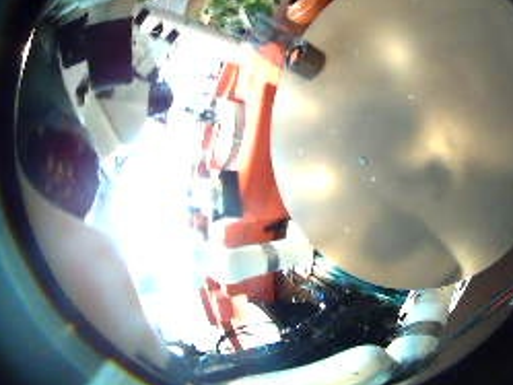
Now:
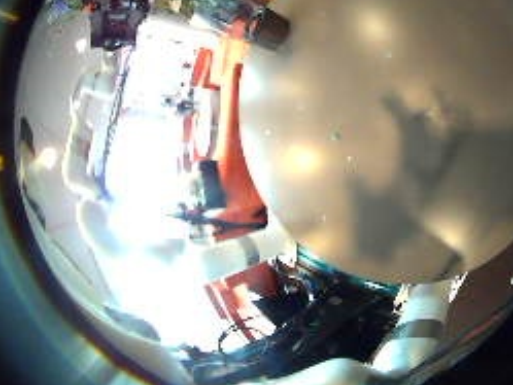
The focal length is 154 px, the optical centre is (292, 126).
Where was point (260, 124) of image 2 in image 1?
[293, 145]
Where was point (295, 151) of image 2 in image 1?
[325, 170]
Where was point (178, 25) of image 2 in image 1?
[207, 37]
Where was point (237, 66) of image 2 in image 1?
[268, 87]
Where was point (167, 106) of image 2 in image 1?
[187, 114]
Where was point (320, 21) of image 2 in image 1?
[353, 58]
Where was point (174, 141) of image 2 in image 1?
[191, 148]
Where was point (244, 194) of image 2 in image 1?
[260, 206]
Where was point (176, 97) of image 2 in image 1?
[197, 106]
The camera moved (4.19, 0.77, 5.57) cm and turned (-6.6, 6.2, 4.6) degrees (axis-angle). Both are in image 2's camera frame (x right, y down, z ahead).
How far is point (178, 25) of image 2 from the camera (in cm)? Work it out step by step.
Same point in image 1: (207, 37)
Lens distortion: too large to triangulate
Depth ≈ 206.3 cm
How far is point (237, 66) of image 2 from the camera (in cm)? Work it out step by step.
Same point in image 1: (268, 87)
Lens distortion: small
Corrected for the turn = (268, 87) rotated by (6.6, -6.2, -4.6) degrees = (245, 69)
Disparity in x = 245 − 237 = 8 px, too small to triangulate
Depth ≈ 102.5 cm
